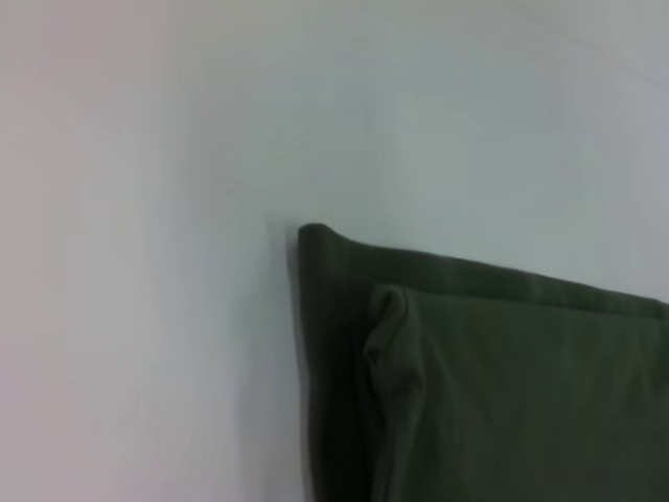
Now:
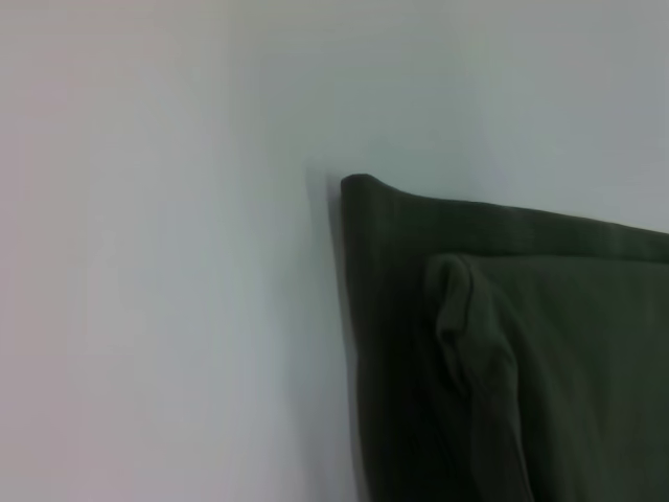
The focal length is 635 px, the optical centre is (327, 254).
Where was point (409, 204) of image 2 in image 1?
[356, 250]
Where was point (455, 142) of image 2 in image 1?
[397, 198]
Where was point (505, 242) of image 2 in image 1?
[440, 286]
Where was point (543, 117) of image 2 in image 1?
[473, 180]
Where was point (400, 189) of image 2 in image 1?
[349, 237]
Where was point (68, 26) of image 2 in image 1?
[63, 88]
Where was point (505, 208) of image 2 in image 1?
[440, 257]
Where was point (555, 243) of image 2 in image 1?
[483, 288]
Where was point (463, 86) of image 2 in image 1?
[405, 150]
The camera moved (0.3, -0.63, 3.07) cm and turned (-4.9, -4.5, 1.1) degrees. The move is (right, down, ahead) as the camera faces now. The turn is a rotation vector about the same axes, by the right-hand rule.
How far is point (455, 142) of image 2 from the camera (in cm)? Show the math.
Same point in image 1: (397, 198)
Lens distortion: small
Without the rotation = (397, 198) rotated by (4.9, 4.5, -1.1) degrees = (448, 140)
Shift in x = 448 - 455 = -7 px, too small to triangulate
Depth ≈ 27.0 cm
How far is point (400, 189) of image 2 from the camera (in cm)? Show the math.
Same point in image 1: (349, 237)
Lens distortion: small
Without the rotation = (349, 237) rotated by (4.9, 4.5, -1.1) degrees = (399, 181)
Shift in y = 181 - 189 = -8 px, too small to triangulate
Depth ≈ 24.7 cm
